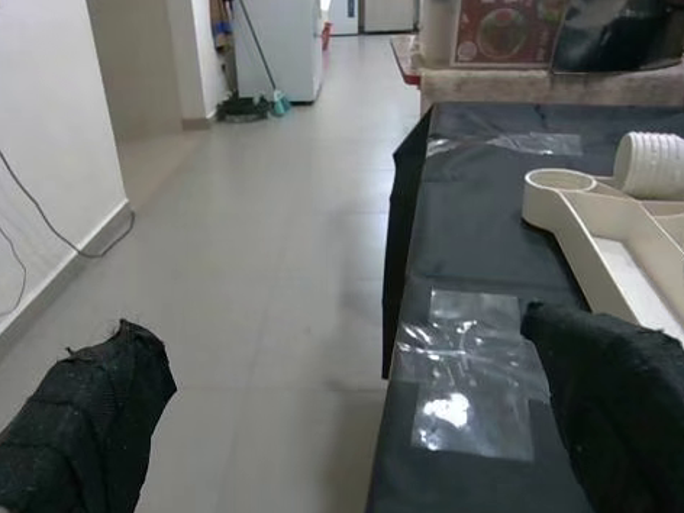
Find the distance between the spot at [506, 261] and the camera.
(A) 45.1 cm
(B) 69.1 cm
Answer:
(A) 45.1 cm
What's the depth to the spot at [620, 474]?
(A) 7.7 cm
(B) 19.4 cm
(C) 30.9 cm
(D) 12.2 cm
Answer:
(A) 7.7 cm
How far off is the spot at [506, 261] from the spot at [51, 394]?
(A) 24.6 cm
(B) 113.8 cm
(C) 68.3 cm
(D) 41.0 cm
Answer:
(D) 41.0 cm
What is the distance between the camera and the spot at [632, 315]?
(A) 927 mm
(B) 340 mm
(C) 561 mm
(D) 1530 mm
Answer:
(B) 340 mm
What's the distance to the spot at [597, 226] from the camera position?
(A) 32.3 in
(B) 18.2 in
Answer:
(B) 18.2 in
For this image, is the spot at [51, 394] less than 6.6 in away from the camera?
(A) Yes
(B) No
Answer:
(A) Yes
